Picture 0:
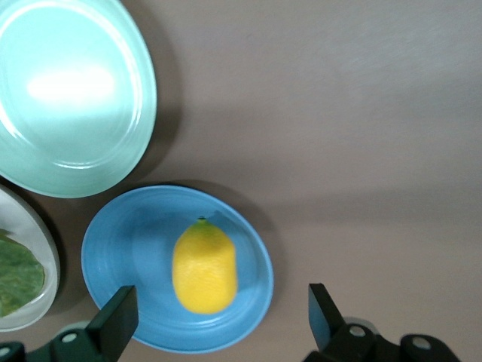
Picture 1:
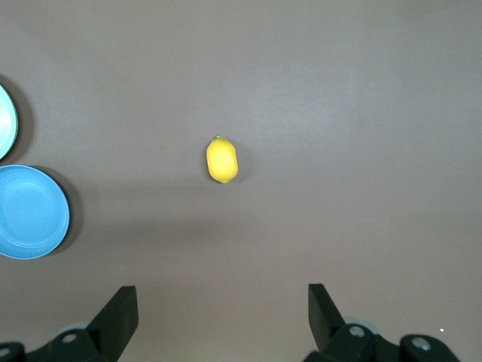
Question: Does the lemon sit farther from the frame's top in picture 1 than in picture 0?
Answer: No

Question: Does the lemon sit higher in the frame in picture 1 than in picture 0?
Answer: Yes

